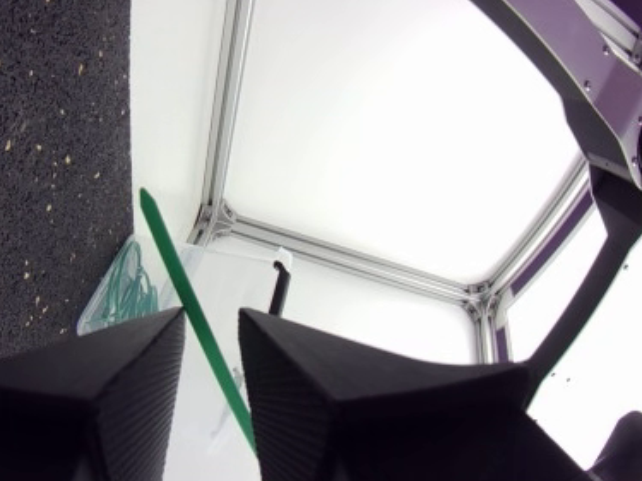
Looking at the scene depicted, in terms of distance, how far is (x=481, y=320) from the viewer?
95.1 cm

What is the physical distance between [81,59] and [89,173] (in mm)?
97

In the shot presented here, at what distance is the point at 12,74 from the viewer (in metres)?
0.134

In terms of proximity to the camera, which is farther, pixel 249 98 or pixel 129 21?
pixel 249 98

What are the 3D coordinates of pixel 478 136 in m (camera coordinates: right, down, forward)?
(0.318, -0.192, 0.703)

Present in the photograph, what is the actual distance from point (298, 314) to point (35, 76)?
28.74 inches

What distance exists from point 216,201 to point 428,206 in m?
0.470

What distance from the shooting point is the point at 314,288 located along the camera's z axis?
89.3cm

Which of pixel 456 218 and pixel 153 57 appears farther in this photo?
pixel 456 218

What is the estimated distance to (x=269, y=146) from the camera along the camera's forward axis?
76.5 cm

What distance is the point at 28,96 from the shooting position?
153mm

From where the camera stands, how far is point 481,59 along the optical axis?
0.594 meters

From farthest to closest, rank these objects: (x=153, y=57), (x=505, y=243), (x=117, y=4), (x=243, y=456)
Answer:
(x=505, y=243)
(x=243, y=456)
(x=153, y=57)
(x=117, y=4)

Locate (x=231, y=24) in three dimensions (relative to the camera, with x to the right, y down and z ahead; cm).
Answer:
(-12.9, -35.4, 55.6)

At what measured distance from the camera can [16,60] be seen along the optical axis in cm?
13.2

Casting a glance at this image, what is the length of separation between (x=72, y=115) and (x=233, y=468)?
60.7 cm

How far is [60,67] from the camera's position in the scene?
17.3 centimetres

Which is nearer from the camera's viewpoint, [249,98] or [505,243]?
[249,98]

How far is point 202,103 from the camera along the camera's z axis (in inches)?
23.05

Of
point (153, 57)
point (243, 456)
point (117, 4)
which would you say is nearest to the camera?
point (117, 4)

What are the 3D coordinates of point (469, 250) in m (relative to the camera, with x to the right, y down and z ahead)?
(0.371, 0.029, 0.913)

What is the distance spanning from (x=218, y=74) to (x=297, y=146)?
0.216 m

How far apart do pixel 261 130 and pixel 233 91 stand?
0.112 metres
